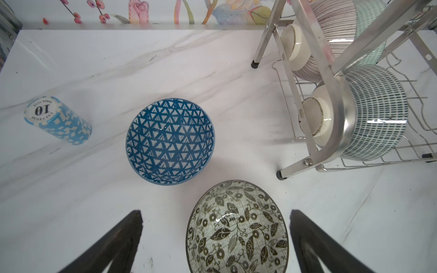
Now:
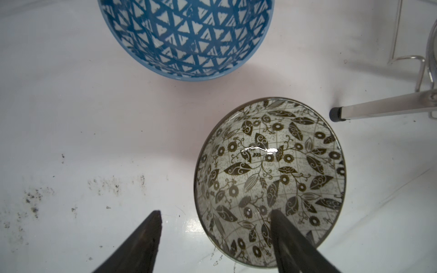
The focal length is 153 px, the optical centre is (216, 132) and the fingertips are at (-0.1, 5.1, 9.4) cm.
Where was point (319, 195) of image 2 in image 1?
[276, 239]
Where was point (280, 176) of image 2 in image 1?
[252, 232]
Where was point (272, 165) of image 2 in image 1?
[244, 225]
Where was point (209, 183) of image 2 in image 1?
[199, 250]
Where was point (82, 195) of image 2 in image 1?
out of view
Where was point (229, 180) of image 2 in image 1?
[216, 245]
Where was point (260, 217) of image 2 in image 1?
[243, 271]
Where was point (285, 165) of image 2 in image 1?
[253, 222]
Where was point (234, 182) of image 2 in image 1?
[219, 245]
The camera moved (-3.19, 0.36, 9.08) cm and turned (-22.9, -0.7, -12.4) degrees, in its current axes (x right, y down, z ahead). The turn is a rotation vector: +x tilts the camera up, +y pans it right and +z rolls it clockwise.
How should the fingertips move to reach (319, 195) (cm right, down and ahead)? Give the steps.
Match in image 1: (276, 239)
Lens distortion: small
Corrected for the turn = (276, 239) rotated by (22.9, 0.7, 12.4) degrees = (253, 173)
Disparity in x = 253 − 319 = -66 px
Pixels from centre = 253 − 216 = 37 px
Depth = (focal length × move right − pixels from centre × move ahead) / disparity = (153 × (-3.19) − 37 × 9.08) / (-66) = (-488.07 − 335.96) / (-66) = -824.03 / (-66) = 12.5 cm
Right of the camera ≈ 8.4 cm
Down from the camera ≈ 4.8 cm
Offset = (right, down, depth) − fingertips = (8.4, 4.8, 12.5) − (-0.1, 5.1, 9.4) = (8.5, -0.3, 3.1) cm
Between the fingers? no
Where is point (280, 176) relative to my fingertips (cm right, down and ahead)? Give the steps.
Match in image 1: (252, 232)
Lens distortion: small
Corrected for the turn = (252, 232) rotated by (22.9, 0.7, 12.4) degrees = (235, 165)
Disparity in x = 235 − 280 = -45 px
Pixels from centre = 235 − 216 = 19 px
Depth = (focal length × move right − pixels from centre × move ahead) / disparity = (153 × (-3.19) − 19 × 9.08) / (-45) = (-488.07 − 172.52) / (-45) = -660.59 / (-45) = 14.7 cm
Right of the camera ≈ 6.1 cm
Down from the camera ≈ 4.0 cm
Offset = (right, down, depth) − fingertips = (6.1, 4.0, 14.7) − (-0.1, 5.1, 9.4) = (6.2, -1.1, 5.3) cm
Between the fingers? no
